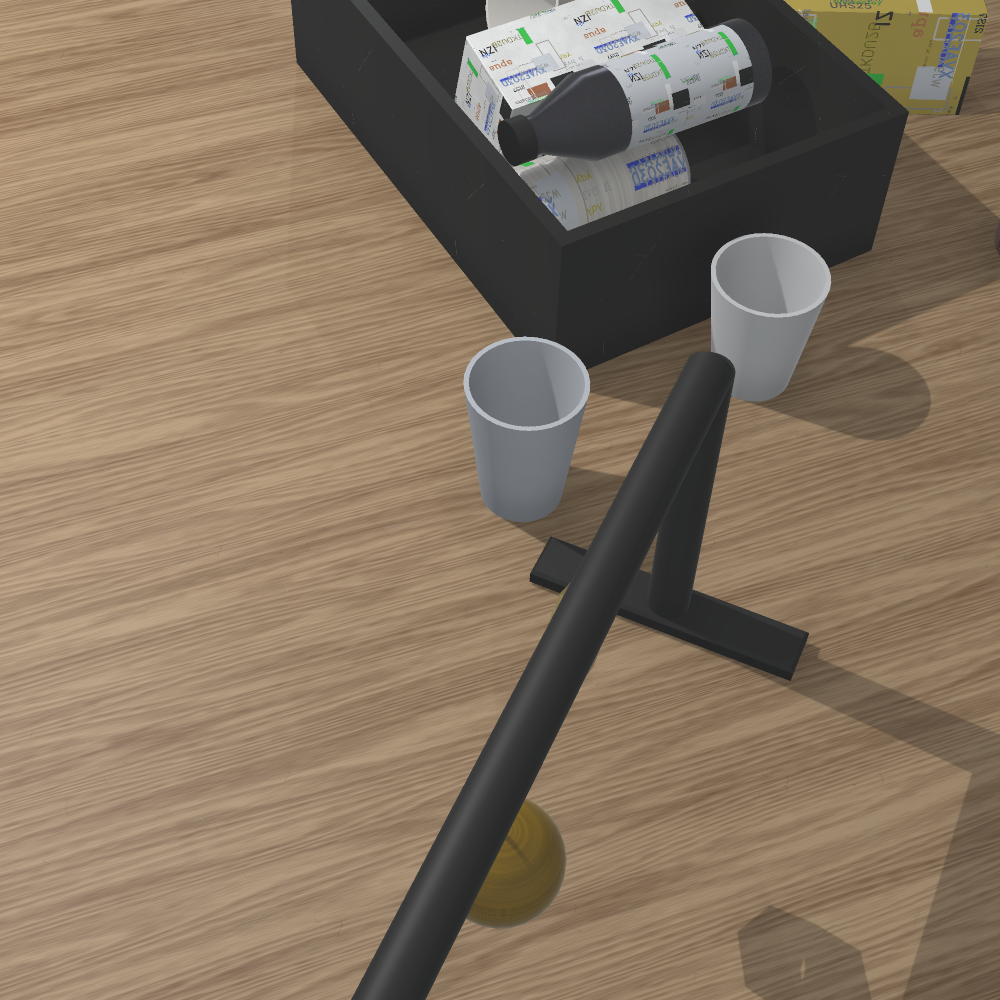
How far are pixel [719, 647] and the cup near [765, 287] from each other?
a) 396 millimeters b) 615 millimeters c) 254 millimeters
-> c) 254 millimeters
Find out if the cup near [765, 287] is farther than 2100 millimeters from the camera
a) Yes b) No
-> b) No
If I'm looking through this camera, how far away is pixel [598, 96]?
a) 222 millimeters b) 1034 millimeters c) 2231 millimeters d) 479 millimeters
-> b) 1034 millimeters
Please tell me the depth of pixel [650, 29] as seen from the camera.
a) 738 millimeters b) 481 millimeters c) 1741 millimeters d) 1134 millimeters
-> d) 1134 millimeters
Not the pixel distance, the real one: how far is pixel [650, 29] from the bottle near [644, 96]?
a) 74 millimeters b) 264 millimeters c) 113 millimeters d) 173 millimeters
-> c) 113 millimeters
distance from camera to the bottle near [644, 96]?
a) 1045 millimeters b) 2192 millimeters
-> a) 1045 millimeters
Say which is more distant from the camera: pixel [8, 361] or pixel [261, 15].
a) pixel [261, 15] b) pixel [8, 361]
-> a) pixel [261, 15]
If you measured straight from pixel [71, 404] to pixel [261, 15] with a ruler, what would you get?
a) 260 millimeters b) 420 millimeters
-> b) 420 millimeters
